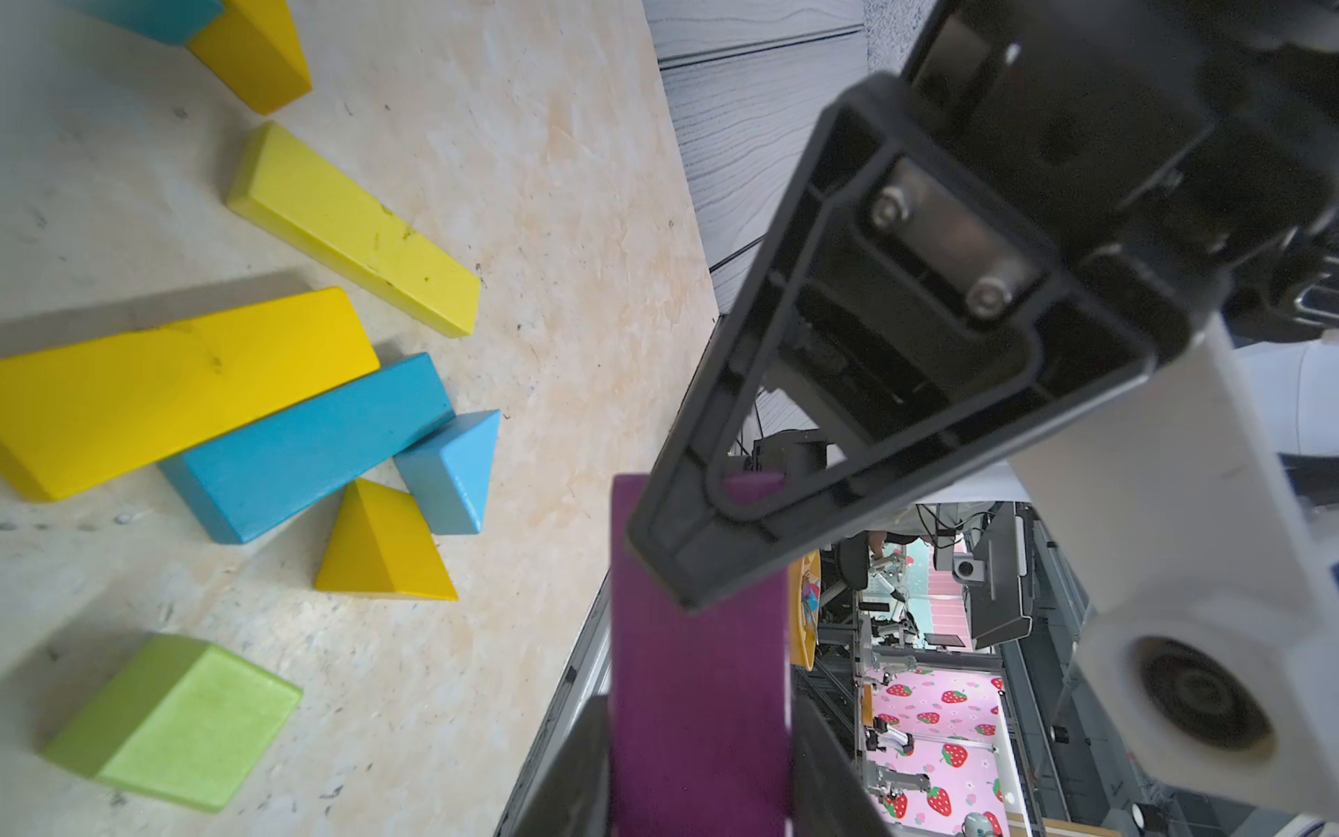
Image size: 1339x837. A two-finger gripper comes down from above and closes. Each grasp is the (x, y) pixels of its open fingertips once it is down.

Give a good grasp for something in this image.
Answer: [[372, 328], [398, 203]]

